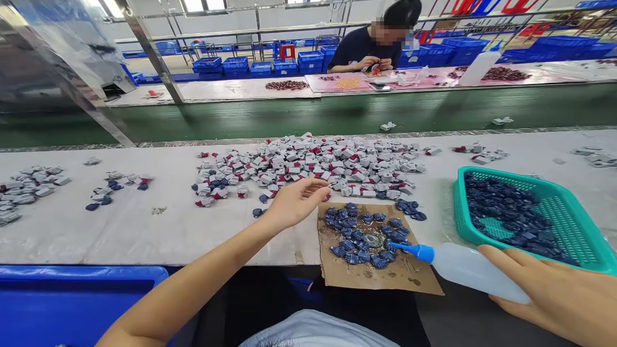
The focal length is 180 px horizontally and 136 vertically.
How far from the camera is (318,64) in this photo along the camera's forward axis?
3.193m

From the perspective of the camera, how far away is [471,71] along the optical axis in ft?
3.083

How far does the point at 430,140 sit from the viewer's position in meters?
0.599

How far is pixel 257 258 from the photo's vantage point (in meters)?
0.312

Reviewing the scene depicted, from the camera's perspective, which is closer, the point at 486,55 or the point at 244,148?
the point at 244,148

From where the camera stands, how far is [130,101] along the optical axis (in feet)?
2.441

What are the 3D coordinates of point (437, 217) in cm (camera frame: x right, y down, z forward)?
(23.9, 10.8, 42.2)

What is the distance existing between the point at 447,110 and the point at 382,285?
940mm

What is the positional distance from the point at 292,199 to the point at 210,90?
1055mm

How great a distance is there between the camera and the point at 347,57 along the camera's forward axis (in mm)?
1204

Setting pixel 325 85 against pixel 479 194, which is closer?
pixel 479 194

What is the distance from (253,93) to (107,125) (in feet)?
2.168

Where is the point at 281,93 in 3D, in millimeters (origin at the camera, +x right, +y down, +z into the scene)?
(-136, -531, 865)

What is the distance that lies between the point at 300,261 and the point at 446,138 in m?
0.610

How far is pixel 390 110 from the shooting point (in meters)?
0.870

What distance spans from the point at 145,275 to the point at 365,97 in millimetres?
1071

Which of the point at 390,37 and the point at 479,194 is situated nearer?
the point at 479,194

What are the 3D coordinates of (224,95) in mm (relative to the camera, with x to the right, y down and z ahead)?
(-437, -541, 837)

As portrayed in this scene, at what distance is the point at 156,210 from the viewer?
1.128ft

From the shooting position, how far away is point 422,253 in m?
0.308

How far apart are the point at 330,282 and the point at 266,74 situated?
13.120 ft
